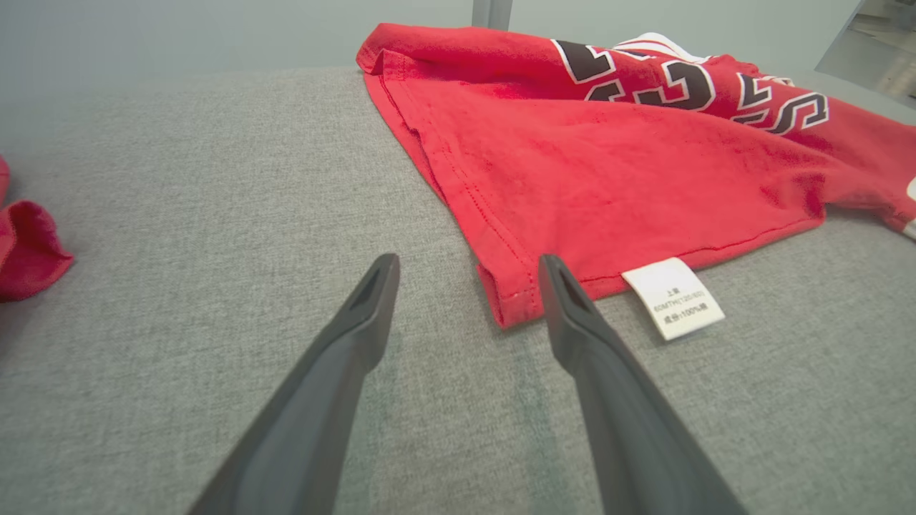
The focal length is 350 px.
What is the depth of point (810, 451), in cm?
11.3
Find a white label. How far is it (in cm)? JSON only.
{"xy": [672, 297], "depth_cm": 13.1}
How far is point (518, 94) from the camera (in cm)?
25.7
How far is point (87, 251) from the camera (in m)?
0.140
